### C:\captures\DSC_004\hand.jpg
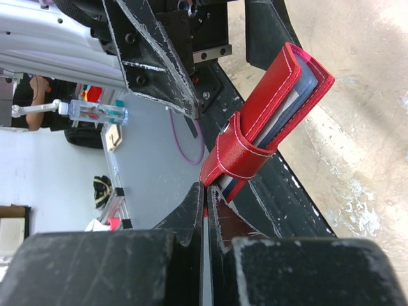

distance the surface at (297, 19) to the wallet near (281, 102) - 286mm
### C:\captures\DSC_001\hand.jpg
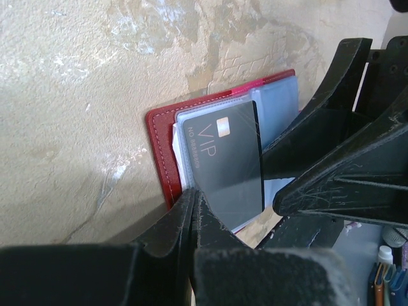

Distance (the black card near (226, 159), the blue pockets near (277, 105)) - 71mm
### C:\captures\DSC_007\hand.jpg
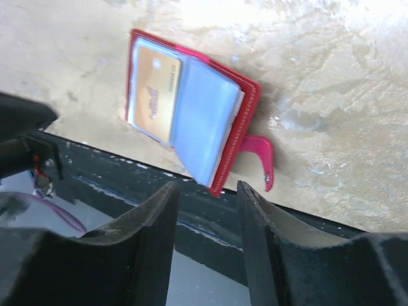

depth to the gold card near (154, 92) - 248mm
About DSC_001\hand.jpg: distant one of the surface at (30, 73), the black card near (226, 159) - the black card near (226, 159)
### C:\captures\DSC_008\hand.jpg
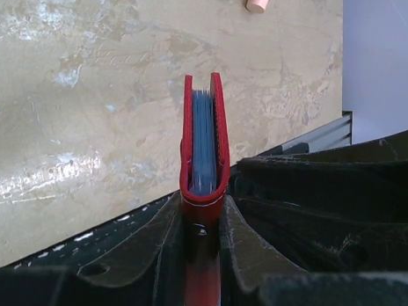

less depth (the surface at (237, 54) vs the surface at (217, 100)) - the surface at (217, 100)
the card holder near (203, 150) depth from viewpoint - 126mm
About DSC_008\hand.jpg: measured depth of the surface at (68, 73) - 294mm
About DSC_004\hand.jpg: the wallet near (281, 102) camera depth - 106mm
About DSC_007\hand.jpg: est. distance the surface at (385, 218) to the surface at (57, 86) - 419mm
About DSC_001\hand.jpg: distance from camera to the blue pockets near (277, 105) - 196mm
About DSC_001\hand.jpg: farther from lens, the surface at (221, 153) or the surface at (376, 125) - the surface at (221, 153)
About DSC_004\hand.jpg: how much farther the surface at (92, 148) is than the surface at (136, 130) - 2150mm
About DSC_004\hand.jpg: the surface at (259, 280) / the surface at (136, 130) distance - 726mm
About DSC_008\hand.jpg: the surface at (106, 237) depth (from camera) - 340mm
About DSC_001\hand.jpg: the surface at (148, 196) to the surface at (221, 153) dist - 51mm
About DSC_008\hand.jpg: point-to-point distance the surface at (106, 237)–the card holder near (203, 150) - 249mm
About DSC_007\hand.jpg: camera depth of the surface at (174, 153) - 278mm
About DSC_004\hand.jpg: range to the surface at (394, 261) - 238mm
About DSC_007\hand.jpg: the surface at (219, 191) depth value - 222mm
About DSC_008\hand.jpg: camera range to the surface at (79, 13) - 293mm
